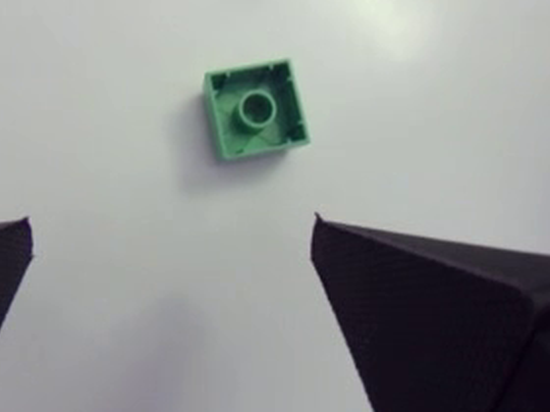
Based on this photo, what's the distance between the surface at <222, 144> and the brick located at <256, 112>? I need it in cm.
They're about 1.7 cm apart.
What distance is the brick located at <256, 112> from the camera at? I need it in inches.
Its depth is about 6.4 in.
